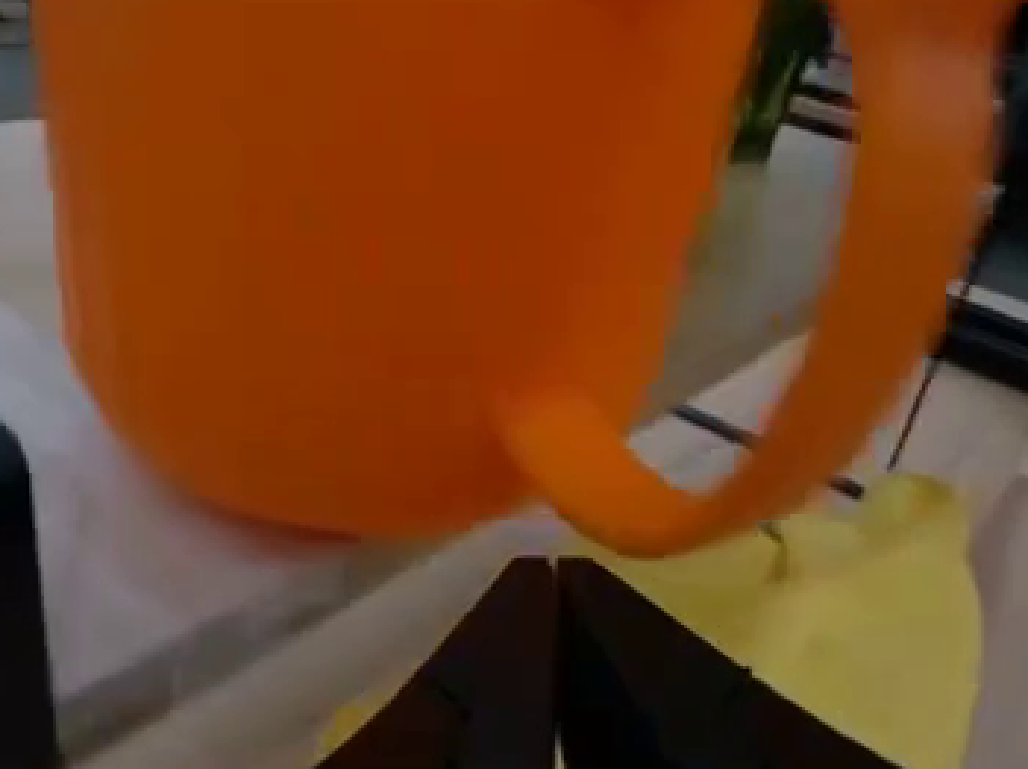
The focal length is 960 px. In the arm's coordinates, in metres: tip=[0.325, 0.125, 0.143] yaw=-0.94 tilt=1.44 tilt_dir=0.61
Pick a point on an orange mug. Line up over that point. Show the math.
Orange mug: at (389, 101)
Spot straight below the gripper: (570, 614)
Error right in the image ≈ -0.028 m
Error up in the image ≈ 0.003 m
Image right, in the arm's axes = (cos(yaw), sin(yaw)) = (cos(-0.94), sin(-0.94)) = (0.590, -0.808)
Image up, in the arm's axes = (-sin(yaw), cos(yaw)) = (0.808, 0.590)
Move = error right · image right + error up · image up = -0.028 · (0.590, -0.808) + 0.003 · (0.808, 0.590) = (-0.014, 0.024) m
Target = tip + move = (0.325, 0.125) + (-0.014, 0.024) = (0.311, 0.149) m
Length of the move = √((-0.014)² + 0.024²) = 0.028 m
Lined up before moving (within 0.02 m)? 0.028 ≥ 0.02, so no
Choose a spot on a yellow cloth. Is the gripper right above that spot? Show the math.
Yellow cloth: at (838, 609)
Spot straight below the gripper: (570, 614)
Error right in the image ≈ 0.124 m
Error up in the image ≈ 0.162 m
Image right, in the arm's axes = (cos(yaw), sin(yaw)) = (cos(-0.94), sin(-0.94)) = (0.590, -0.808)
Image up, in the arm's axes = (-sin(yaw), cos(yaw)) = (0.808, 0.590)
Move = error right · image right + error up · image up = 0.124 · (0.590, -0.808) + 0.162 · (0.808, 0.590) = (0.204, -0.005) m
Target = tip + move = (0.325, 0.125) + (0.204, -0.005) = (0.529, 0.120) m
Length of the move = √(0.204² + (-0.005)²) = 0.204 m
Lined up (within 0.02 m)? 0.204 ≥ 0.02, so no
